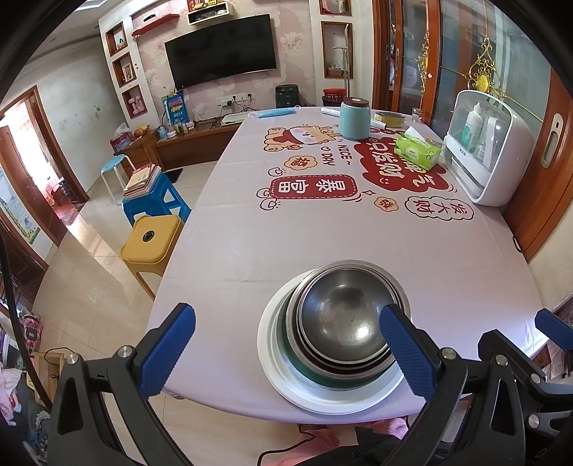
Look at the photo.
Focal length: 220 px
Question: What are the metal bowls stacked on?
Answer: The metal bowls are stacked on plates on the table.

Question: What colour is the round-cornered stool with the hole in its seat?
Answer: The stool is yellow.

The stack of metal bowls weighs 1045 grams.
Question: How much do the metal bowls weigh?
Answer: The metal bowls weigh 1045 grams.

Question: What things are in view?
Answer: Table, metal bowls, plates, stools, television, jar, tissue pack, white rack, shelves, doors, gripper.

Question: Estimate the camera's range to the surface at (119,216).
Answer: Roughly 189 centimetres from the viewpoint.

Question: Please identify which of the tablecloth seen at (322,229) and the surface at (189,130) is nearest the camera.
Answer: Looks like the tablecloth seen at (322,229).

